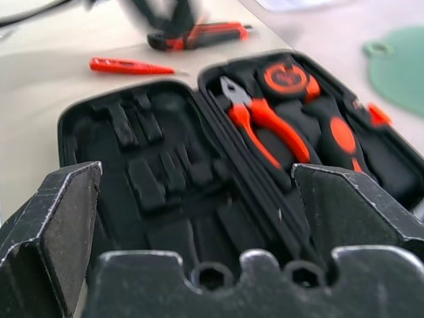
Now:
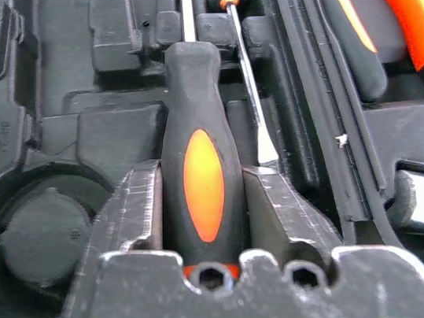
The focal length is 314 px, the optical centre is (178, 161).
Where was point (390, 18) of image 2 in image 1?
[282, 143]
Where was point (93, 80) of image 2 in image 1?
[139, 215]
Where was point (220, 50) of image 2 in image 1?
[206, 182]
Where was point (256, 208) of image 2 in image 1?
hidden
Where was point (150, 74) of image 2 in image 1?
[173, 204]
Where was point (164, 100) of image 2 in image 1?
[183, 215]
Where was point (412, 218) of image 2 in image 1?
hidden
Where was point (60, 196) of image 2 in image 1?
hidden
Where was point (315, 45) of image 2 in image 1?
[251, 169]
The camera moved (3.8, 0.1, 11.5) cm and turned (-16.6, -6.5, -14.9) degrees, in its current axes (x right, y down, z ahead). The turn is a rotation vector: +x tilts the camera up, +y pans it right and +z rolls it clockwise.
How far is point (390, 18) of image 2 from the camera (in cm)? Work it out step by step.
Same point in image 1: (282, 143)
Lens distortion: small
Corrected for the turn = (282, 143) rotated by (16.6, 6.5, 14.9) degrees = (343, 81)
Shift in y = 81 − 18 = 63 px
Pixels from centre = 81 − 161 = -80 px
Depth = (focal length × move down − pixels from centre × move ahead) / shift = (314 × 0.1 − (-80) × 11.5) / 63 = (31.4 − (-920)) / 63 = 951.4 / 63 = 15.1 cm
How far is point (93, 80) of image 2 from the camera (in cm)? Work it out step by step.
Same point in image 1: (139, 215)
Lens distortion: small
Corrected for the turn = (139, 215) rotated by (16.6, 6.5, 14.9) degrees = (174, 117)
Shift in x = 174 − 93 = 81 px
Pixels from centre = 174 − 178 = -4 px
Depth = (focal length × move right − pixels from centre × move ahead) / shift = (314 × 3.8 − (-4) × 11.5) / 81 = (1193.2 − (-46)) / 81 = 1239.2 / 81 = 15.3 cm
